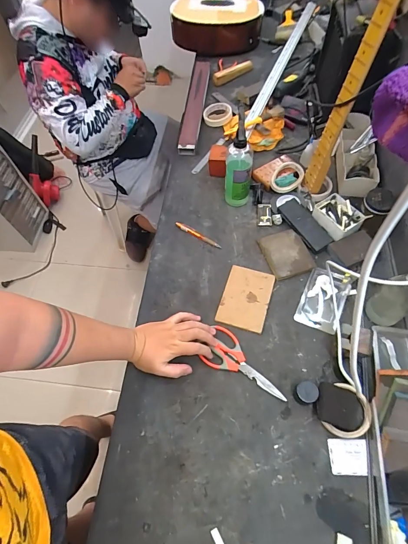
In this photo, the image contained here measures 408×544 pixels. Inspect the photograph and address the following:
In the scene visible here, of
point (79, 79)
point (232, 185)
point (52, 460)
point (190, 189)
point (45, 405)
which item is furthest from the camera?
point (45, 405)

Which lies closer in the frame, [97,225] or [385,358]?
[385,358]

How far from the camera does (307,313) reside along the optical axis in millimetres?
682

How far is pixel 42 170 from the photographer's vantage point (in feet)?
6.35

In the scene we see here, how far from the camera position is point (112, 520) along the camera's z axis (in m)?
0.52

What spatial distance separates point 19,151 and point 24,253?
1.890 feet

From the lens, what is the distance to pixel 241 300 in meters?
0.70

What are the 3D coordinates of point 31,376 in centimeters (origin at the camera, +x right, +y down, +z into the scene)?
(-78.4, 47.5, 140.5)

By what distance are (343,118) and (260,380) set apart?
1.927 ft

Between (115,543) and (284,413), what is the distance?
0.35 meters

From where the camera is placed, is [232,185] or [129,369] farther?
[232,185]

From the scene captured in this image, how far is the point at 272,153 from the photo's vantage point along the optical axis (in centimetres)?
94.5

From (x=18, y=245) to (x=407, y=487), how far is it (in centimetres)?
185.7

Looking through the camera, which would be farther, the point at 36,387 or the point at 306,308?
the point at 36,387

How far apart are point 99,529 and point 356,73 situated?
0.98 meters

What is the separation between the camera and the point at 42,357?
43.6cm

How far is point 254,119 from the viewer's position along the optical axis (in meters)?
0.93

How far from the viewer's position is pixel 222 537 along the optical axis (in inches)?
19.78

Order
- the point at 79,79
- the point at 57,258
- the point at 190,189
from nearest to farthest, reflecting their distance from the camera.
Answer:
the point at 190,189 < the point at 79,79 < the point at 57,258

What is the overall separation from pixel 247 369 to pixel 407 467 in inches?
11.72

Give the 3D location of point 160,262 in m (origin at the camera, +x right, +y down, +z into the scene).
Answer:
(-0.108, -0.023, 0.775)

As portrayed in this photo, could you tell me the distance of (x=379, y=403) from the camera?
535 millimetres

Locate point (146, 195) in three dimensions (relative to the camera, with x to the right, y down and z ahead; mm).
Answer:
(-232, -310, 1262)
